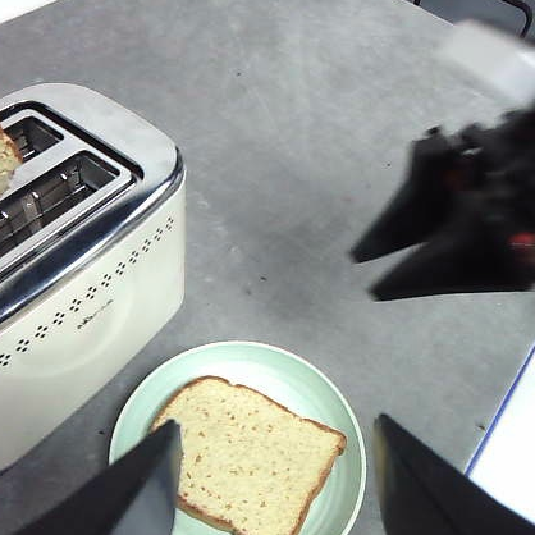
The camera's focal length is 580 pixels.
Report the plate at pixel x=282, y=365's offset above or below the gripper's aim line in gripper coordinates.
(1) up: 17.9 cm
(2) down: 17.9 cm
2
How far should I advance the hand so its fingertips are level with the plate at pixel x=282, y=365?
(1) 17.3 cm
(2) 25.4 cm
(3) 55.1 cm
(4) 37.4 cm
4
